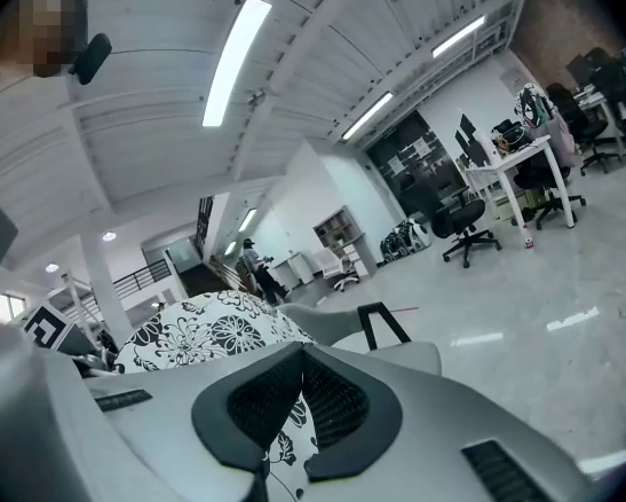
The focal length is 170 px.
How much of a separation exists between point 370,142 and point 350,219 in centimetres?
282.6

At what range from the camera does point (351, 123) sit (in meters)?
3.010

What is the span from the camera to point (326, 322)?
2.210ft

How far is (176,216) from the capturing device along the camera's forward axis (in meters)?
4.919

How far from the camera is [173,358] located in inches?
5.32

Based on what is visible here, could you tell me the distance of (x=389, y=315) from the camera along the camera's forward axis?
1.893ft

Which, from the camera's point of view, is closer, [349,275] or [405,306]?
[405,306]

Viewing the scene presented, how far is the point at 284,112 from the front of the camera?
7.096ft

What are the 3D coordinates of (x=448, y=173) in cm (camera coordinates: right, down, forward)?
(345.6, -198.2, 361.3)

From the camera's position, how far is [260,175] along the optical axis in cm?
311.1

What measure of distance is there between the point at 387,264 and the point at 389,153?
11.213 feet

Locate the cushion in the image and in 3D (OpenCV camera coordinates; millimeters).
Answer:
(185, 330), at (-152, 95, 166)

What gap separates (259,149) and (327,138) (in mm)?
1626

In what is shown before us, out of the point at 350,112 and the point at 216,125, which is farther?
the point at 350,112

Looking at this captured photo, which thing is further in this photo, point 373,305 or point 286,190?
point 286,190

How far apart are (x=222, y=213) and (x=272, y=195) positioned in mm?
1272

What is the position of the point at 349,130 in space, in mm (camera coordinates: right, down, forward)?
(685, -2214, 2792)

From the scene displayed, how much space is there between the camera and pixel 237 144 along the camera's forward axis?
2.251 meters
